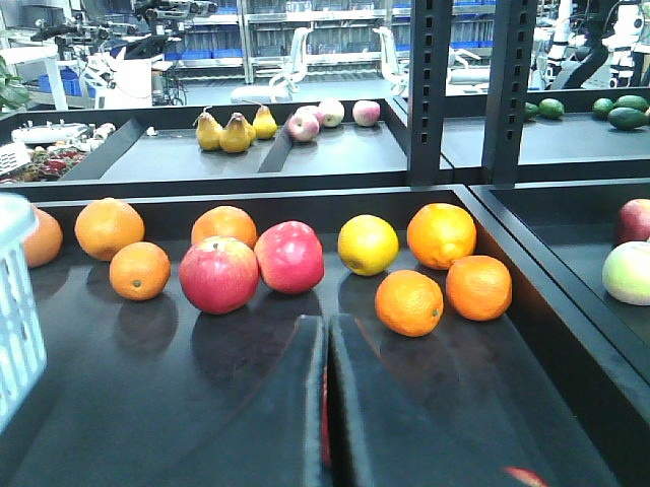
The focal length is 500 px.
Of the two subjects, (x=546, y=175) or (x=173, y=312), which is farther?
(x=546, y=175)

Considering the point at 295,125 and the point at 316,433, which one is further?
the point at 295,125

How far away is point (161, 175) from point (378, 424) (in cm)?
113.2

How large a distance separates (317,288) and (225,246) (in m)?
0.14

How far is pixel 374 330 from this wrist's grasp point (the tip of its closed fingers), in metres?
0.48

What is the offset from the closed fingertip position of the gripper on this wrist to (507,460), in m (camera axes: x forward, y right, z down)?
(0.298, 0.150, 0.158)

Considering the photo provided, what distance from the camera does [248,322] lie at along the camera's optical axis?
0.61 m

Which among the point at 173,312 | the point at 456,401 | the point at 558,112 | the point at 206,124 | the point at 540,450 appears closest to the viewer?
the point at 540,450

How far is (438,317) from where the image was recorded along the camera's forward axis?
0.56 metres

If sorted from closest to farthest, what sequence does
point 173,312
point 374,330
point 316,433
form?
point 316,433 < point 374,330 < point 173,312

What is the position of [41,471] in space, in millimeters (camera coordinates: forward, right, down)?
(421, -235, 199)

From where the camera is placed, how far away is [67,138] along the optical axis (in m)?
1.34

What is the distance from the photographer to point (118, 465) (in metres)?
0.43

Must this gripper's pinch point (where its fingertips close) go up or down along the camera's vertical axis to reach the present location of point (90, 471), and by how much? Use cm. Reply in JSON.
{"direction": "down", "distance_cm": 16.8}

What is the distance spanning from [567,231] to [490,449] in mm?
488

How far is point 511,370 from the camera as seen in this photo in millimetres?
517

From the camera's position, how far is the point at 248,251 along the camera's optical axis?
0.63 metres

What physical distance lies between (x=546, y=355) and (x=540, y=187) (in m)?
0.37

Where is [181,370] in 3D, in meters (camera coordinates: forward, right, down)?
(0.535, -0.151, 0.148)

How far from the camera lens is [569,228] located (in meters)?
0.82

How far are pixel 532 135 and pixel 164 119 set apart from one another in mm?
1036

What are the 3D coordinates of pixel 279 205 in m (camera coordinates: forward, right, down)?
(0.817, -0.073, -0.042)

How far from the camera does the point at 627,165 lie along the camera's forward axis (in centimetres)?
89.2

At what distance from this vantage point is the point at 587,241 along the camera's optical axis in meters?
0.78

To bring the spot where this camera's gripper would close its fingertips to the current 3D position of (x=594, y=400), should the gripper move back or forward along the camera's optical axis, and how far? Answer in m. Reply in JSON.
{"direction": "forward", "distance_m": 0.308}

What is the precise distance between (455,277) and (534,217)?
31.3 cm

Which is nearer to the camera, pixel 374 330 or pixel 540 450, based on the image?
pixel 540 450
